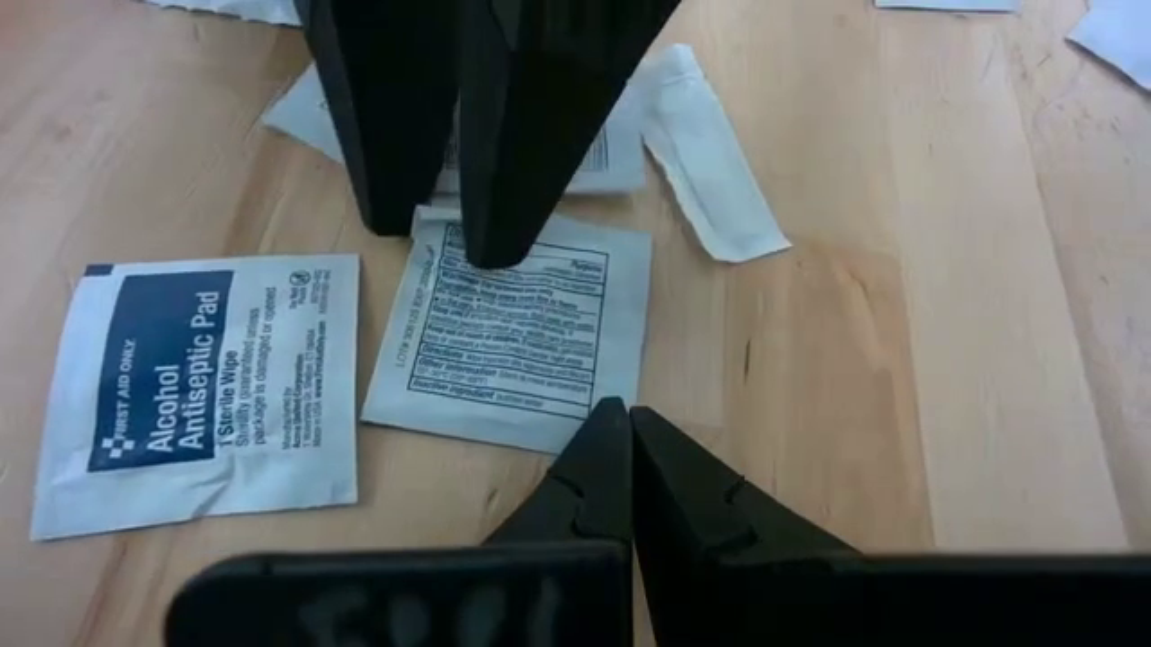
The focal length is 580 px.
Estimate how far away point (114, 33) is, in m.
0.127
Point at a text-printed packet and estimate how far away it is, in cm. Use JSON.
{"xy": [513, 324], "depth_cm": 11.4}
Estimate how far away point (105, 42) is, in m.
0.126
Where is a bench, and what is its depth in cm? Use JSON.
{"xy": [936, 360], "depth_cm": 12.7}
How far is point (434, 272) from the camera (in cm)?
11.6
